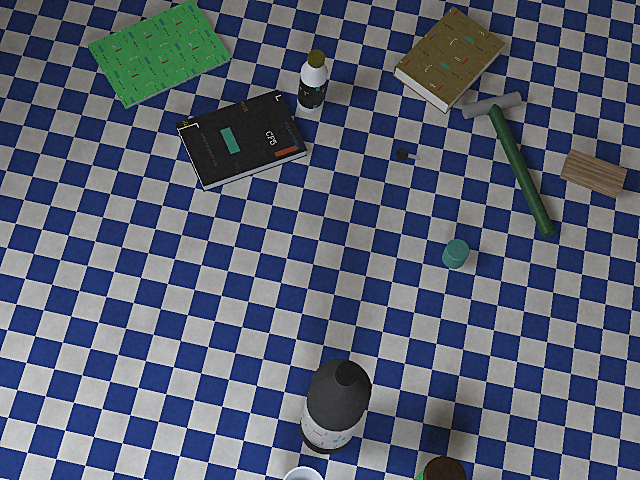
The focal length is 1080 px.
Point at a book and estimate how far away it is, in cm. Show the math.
Position in the image: (241, 140)
Endpoints: (189, 157), (293, 121)
Size in pixels = sqrt((293 - 189)^2 + (157 - 121)^2) = 110 px
Physical size: about 20.0 cm
Depth = focal length * physical size / size in pixels = 1080 * 20.0 / 110 = 196.4 cm
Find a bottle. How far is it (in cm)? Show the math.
Position in the image: (312, 82)
Endpoints: (300, 79), (325, 83)
Size in pixels = sqrt((325 - 300)^2 + (83 - 79)^2) = 25 px
Physical size: about 4.4 cm
Depth = focal length * physical size / size in pixels = 1080 * 4.4 / 25 = 190.1 cm
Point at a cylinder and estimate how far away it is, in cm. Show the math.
Position in the image: (455, 253)
Endpoints: (449, 267), (462, 240)
Size in pixels = sqrt((462 - 449)^2 + (267 - 240)^2) = 30 px
Physical size: about 5.2 cm
Depth = focal length * physical size / size in pixels = 1080 * 5.2 / 30 = 187.2 cm
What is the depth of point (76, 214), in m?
1.875
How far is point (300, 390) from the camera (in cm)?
178.3
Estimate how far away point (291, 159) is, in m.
1.950
